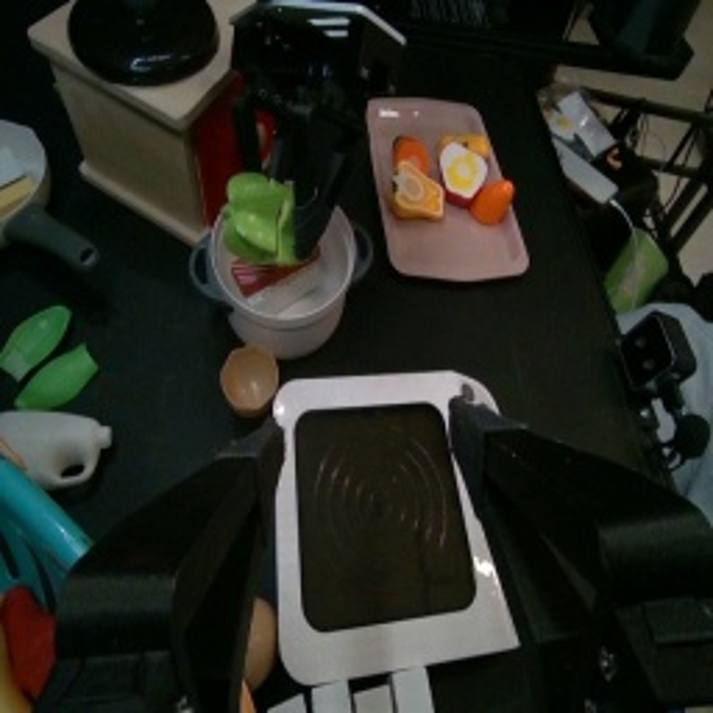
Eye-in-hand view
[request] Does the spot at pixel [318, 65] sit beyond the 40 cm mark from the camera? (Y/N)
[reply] N.
